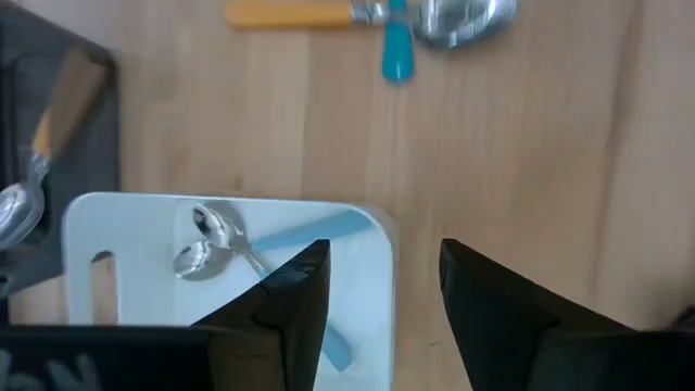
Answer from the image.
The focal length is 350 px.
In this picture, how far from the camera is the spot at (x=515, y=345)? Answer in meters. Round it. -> approx. 0.07 m
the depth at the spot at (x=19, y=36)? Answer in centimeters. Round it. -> approx. 22 cm
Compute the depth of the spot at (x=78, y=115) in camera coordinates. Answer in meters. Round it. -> approx. 0.27 m
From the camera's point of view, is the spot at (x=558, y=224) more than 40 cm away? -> no
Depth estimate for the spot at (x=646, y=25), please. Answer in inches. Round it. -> approx. 7 in
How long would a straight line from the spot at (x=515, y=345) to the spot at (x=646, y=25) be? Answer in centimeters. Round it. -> approx. 21 cm
